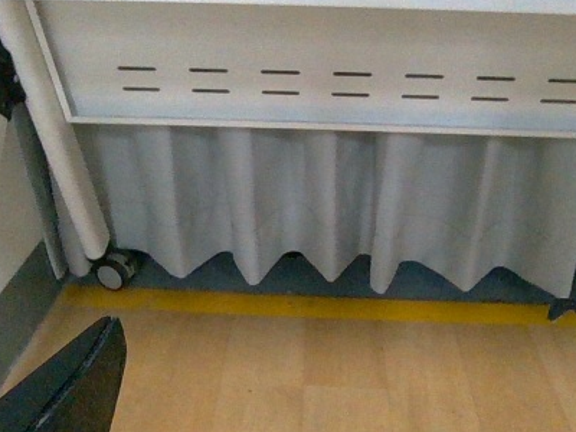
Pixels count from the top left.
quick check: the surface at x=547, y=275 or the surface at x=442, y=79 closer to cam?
That would be the surface at x=442, y=79.
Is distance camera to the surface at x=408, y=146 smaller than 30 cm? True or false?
false
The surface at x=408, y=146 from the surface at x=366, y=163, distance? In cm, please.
Around 7.7 cm.
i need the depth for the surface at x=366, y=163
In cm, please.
Looks like 84.1 cm.
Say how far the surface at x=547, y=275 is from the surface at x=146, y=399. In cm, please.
Best guess: 61.1 cm.
